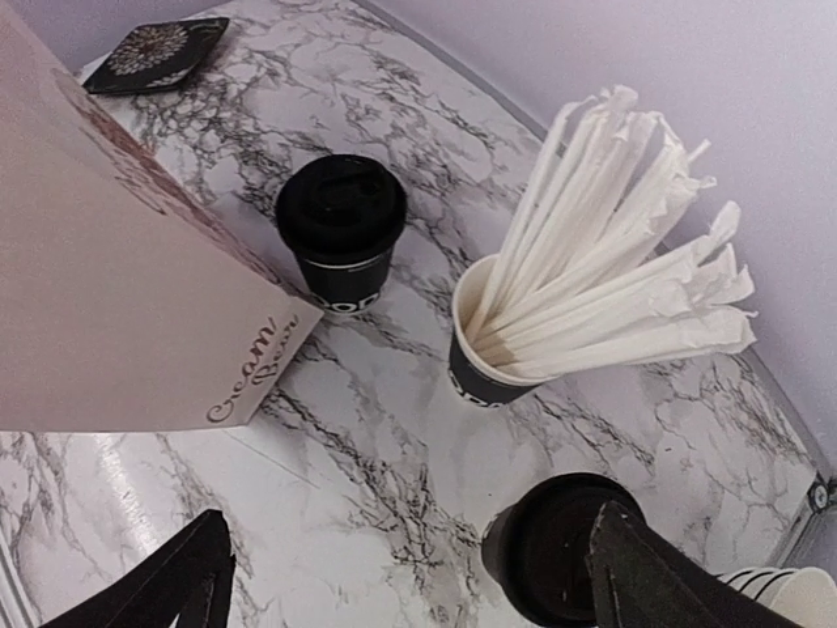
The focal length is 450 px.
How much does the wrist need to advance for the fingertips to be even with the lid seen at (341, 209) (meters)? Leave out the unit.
0.218
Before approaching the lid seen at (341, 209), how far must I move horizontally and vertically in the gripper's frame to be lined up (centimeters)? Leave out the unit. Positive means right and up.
(-4.2, 2.3)
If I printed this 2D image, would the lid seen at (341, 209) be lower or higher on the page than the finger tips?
higher
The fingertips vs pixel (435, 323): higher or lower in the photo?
lower
